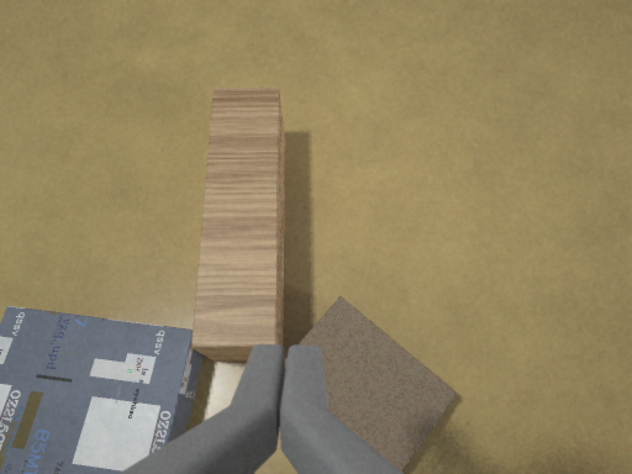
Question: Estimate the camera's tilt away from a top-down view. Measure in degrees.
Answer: around 23°

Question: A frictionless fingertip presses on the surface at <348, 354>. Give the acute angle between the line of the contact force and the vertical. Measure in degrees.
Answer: around 0°

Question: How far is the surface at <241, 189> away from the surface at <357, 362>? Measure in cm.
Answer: around 17 cm

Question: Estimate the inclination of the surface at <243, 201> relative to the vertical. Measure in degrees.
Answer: around 90°

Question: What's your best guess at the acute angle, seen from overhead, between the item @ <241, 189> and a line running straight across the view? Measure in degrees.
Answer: around 89°

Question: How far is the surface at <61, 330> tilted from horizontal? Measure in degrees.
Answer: around 0°

